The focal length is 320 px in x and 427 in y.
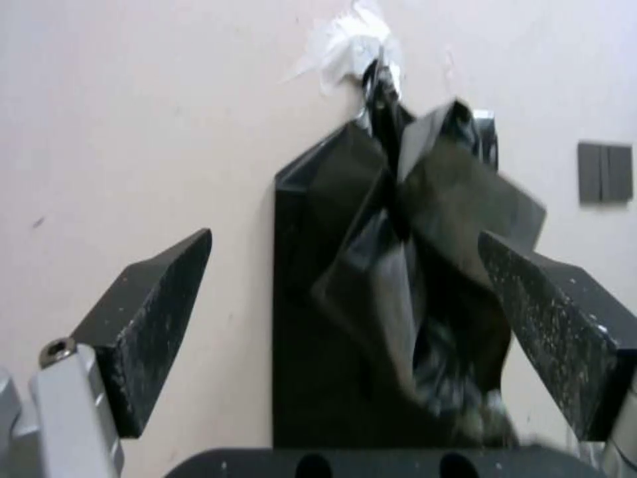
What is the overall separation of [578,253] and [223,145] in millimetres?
643

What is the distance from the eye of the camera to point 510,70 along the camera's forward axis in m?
0.51

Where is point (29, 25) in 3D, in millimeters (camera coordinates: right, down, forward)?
(-249, -141, 279)

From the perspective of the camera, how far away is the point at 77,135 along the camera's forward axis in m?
0.30

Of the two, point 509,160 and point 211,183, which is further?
point 509,160

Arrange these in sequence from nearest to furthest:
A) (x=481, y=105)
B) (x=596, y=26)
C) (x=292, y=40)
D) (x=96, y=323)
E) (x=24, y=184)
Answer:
(x=96, y=323) → (x=24, y=184) → (x=292, y=40) → (x=481, y=105) → (x=596, y=26)

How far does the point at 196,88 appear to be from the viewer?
13.10 inches

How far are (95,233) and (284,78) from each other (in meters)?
0.23

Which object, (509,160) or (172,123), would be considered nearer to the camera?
(172,123)

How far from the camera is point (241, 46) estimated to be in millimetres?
347

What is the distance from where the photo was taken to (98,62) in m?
0.30

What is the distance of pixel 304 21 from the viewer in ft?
1.22

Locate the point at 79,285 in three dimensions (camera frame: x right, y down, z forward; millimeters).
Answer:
(-223, 30, 302)

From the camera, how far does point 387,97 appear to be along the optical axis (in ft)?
1.23

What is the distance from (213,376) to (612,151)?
0.77 metres

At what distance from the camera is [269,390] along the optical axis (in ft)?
1.24

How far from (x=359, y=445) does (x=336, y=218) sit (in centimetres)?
20.9

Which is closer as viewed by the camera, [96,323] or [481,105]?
[96,323]

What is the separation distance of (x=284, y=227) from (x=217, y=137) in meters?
0.10

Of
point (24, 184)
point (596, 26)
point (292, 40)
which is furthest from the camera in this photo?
point (596, 26)

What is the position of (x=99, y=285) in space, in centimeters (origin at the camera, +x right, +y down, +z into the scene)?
(-20.8, 3.0, 30.9)

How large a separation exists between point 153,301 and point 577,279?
0.11 metres

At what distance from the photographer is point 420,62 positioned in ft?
1.44
